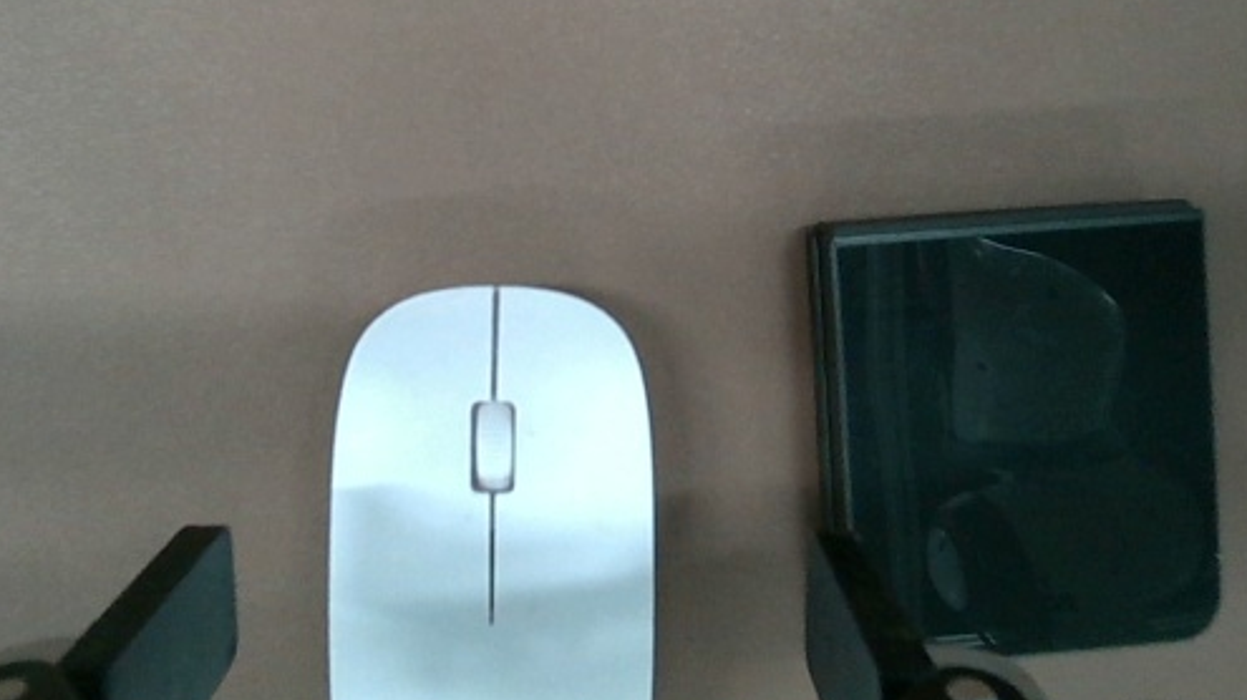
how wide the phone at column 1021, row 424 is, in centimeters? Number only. 7
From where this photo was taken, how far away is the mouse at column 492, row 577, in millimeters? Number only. 166
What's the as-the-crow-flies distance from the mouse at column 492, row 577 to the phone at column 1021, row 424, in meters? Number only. 0.10
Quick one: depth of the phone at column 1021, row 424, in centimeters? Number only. 18
